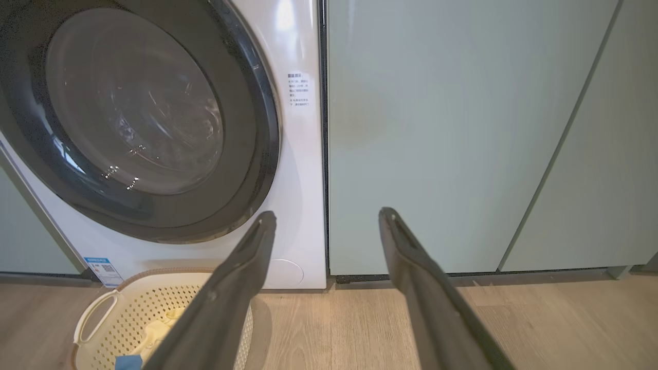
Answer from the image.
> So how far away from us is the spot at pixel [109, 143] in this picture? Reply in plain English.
I'd say 45.7 cm.
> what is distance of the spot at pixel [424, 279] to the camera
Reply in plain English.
It's 7.2 cm away.
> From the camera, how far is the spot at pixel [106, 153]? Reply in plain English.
Maybe 46.1 cm.
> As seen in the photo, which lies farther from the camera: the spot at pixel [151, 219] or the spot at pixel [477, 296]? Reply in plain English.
The spot at pixel [477, 296] lies farther out.
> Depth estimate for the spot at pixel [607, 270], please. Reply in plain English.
71.1 cm or so.
